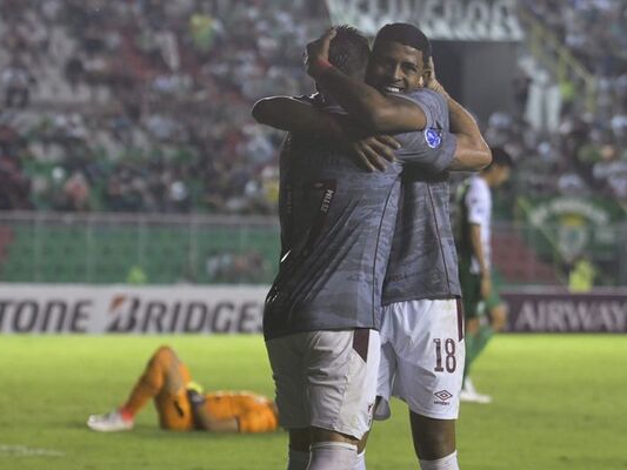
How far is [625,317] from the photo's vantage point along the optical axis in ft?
95.6

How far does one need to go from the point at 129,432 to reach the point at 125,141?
2179 centimetres

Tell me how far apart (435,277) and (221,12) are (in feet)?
111

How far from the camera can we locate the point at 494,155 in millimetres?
13750

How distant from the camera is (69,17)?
121 ft

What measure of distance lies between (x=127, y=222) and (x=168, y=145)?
23.4 feet

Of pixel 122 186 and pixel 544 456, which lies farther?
pixel 122 186

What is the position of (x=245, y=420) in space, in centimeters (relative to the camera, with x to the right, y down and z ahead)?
(-51, 139, 1169)

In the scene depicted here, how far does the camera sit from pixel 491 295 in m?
14.6

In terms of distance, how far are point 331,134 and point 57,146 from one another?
27.1m

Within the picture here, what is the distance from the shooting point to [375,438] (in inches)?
459

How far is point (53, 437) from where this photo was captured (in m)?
11.2

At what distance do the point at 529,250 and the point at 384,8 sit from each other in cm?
891

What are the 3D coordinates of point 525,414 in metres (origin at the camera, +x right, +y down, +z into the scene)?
(1.86, 1.58, 13.74)

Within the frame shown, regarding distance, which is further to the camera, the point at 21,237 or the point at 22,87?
the point at 22,87

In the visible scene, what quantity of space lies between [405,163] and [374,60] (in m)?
0.41

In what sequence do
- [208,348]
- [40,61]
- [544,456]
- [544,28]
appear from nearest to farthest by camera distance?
[544,456] → [208,348] → [40,61] → [544,28]

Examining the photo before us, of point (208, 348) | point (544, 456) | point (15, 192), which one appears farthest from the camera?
point (15, 192)

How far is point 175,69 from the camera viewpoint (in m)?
37.2

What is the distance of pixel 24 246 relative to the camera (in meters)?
25.4

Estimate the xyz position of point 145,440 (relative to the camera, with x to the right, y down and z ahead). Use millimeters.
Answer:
(-1210, 1476, 11229)

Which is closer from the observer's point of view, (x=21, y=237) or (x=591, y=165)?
(x=21, y=237)

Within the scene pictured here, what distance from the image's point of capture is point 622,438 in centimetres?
1187
